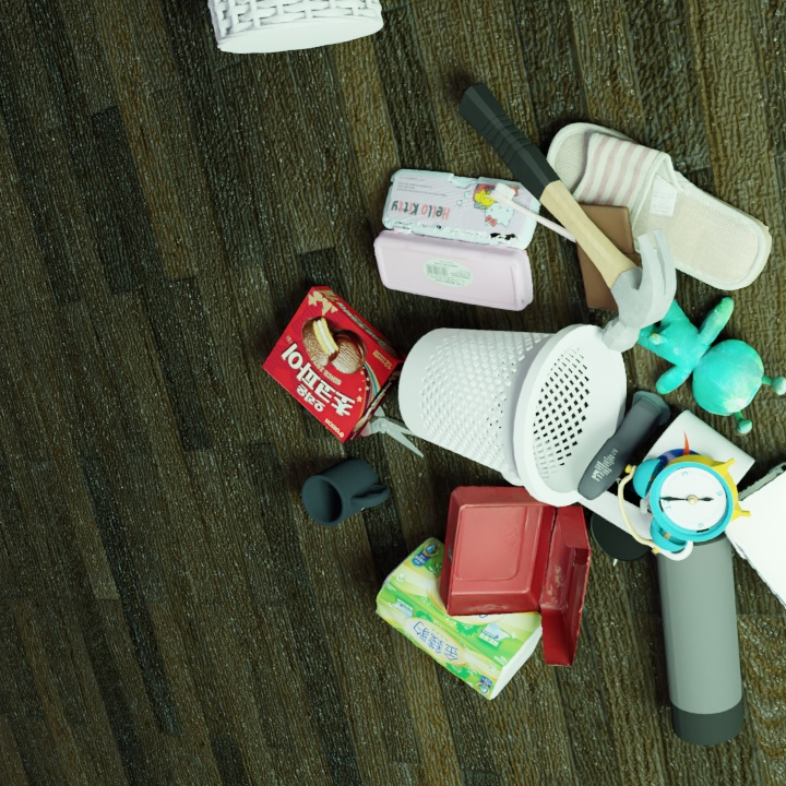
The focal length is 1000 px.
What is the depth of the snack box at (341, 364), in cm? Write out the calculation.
Edge pixels: (289, 322), (380, 405)
Real span ≈ 16.0 cm
Span in the image = √((380 - 289)² + (405 - 322)²) = 123 px
Distance from the camera = focal length · real span / span in the image = 1000 · 16.0 / 123 = 130.1 cm
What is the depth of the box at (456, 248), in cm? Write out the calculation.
Edge pixels: (374, 241), (530, 241)
Real span ≈ 18.1 cm
Span in the image = 530 - 374 = 156 px
Distance from the camera = focal length · real span / span in the image = 1000 · 18.1 / 156 = 116.0 cm
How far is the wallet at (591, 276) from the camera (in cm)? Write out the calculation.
Edge pixels: (612, 205), (604, 310)
Real span ≈ 11.1 cm
Span in the image = √((612 - 604)² + (310 - 205)²) = 105 px
Distance from the camera = focal length · real span / span in the image = 1000 · 11.1 / 105 = 105.7 cm
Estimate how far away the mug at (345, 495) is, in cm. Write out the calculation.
Edge pixels: (305, 510), (377, 475)
Real span ≈ 10.6 cm
Span in the image = √((377 - 305)² + (510 - 475)²) = 80 px
Distance from the camera = focal length · real span / span in the image = 1000 · 10.6 / 80 = 132.5 cm
